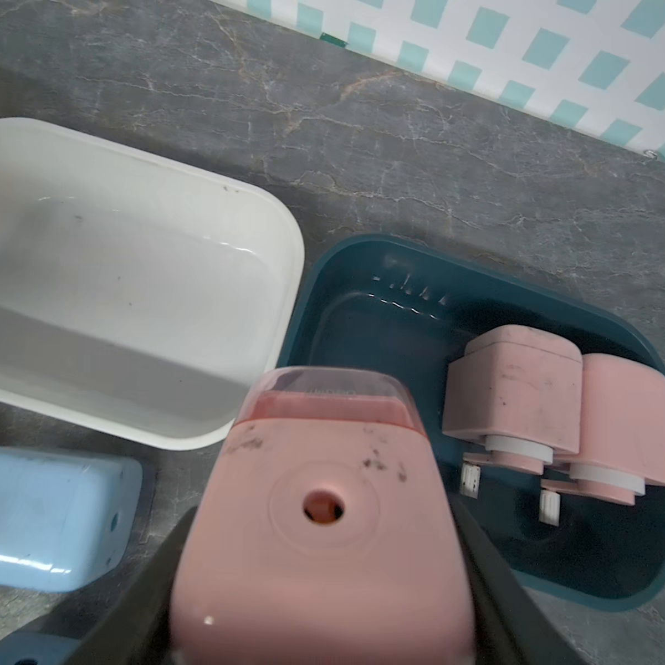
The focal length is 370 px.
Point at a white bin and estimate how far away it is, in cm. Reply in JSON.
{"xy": [73, 278], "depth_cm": 28.6}
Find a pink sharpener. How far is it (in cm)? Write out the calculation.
Position in the image: (291, 520)
Edge pixels: (196, 515), (450, 515)
Size in pixels = 450 − 196 = 254 px
Physical size ≈ 4.7 cm
Distance from the camera = focal length × physical size / size in pixels = 370 × 4.7 / 254 = 6.8 cm
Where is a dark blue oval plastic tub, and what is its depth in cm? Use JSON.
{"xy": [394, 306], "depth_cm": 30.6}
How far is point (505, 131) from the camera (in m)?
0.379
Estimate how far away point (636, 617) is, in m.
0.257
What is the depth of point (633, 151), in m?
0.387
